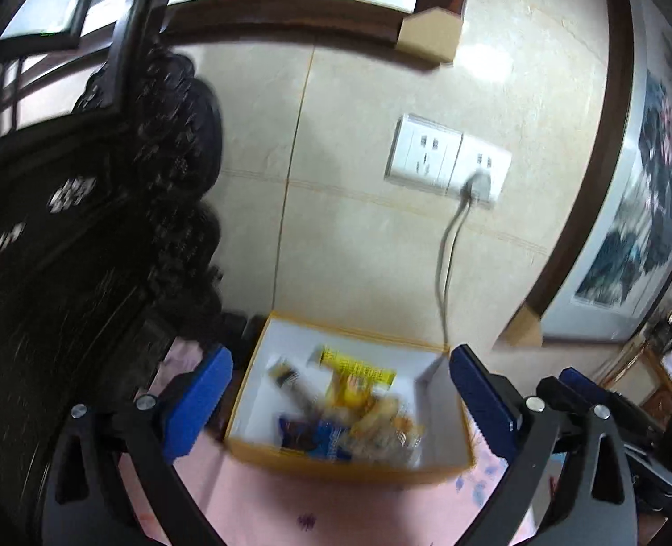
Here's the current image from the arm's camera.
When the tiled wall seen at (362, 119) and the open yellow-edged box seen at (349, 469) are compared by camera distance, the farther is the tiled wall.
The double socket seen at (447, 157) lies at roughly 0.321 metres from the camera.
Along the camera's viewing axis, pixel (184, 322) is 0.406 metres out.
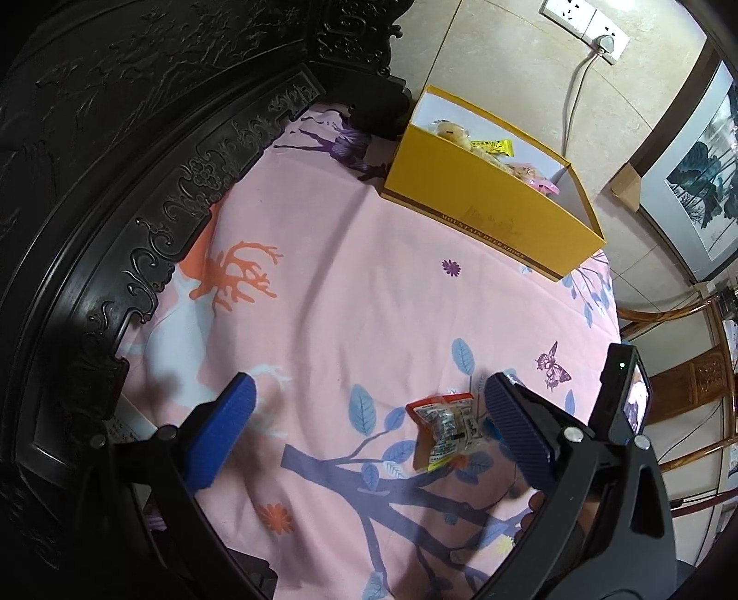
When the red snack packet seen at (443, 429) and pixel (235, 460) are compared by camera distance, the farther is the red snack packet seen at (443, 429).
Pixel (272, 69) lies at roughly 0.283 metres from the camera.
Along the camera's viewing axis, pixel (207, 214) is 0.229 metres out.
